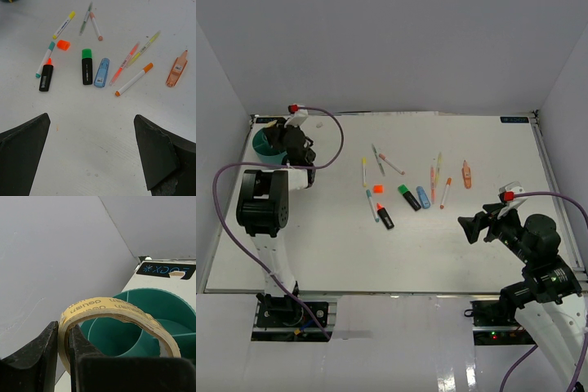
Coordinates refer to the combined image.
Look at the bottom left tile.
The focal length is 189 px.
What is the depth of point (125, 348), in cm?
24.0
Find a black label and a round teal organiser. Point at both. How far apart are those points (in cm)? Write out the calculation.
Black label: at (165, 269), depth ~ 35.7 cm
Round teal organiser: at (183, 314), depth ~ 21.3 cm
Offset in the image plane ~ 9.5 cm
Depth offset = 35.7 - 21.3 = 14.4 cm
Total distance = sqrt(offset in the image plane**2 + depth offset**2) = sqrt(9.5**2 + 14.4**2) = 17.3 cm
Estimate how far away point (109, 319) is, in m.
0.221
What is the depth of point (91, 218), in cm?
36.5
